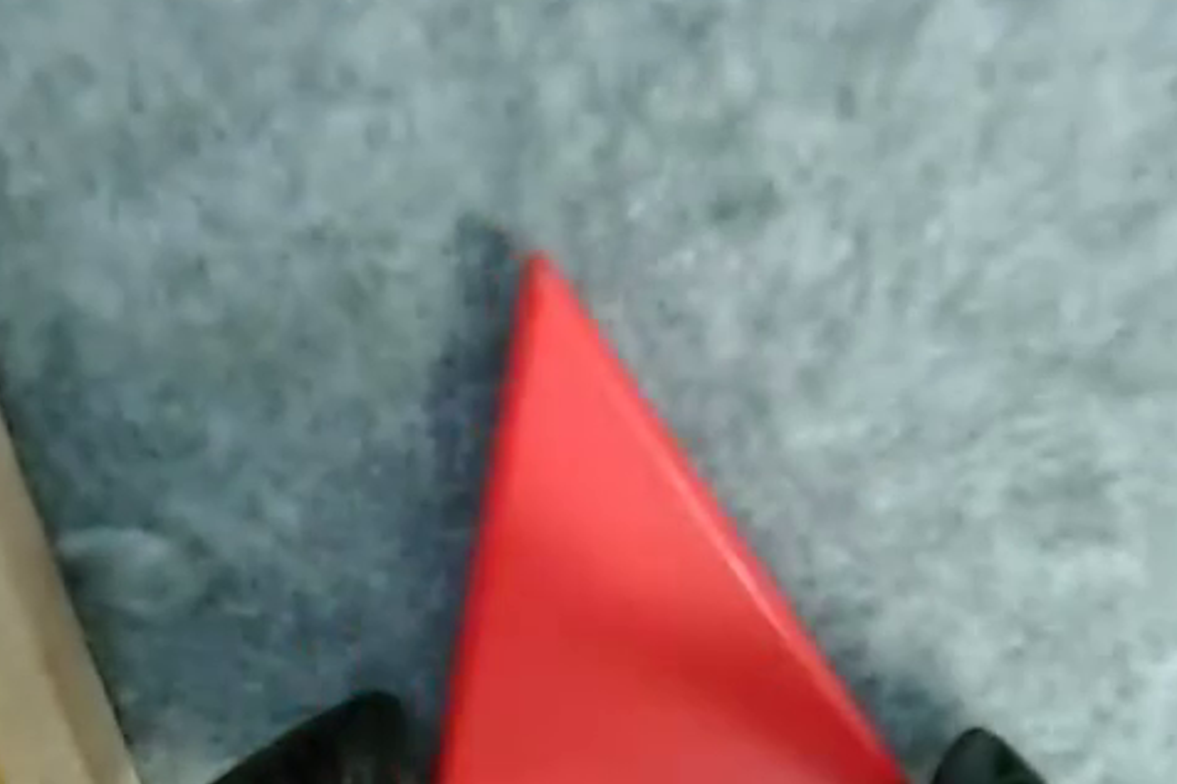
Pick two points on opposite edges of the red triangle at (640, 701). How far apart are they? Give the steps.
Actual size ≈ 4.2 cm
Edges: (456, 669), (883, 745)
Size in pixels = √((883 − 456)² + (745 − 669)²) = 434 px
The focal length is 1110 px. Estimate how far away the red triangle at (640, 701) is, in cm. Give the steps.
Depth = focal length × actual size / size in pixels = 1110 × 4.2 / 434 = 10.7 cm
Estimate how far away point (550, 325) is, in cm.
9.2
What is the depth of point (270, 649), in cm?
11.3
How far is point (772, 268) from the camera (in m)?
0.096
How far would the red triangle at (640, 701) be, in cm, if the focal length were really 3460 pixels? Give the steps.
Depth = focal length × actual size / size in pixels = 3460 × 4.2 / 434 = 33.5 cm
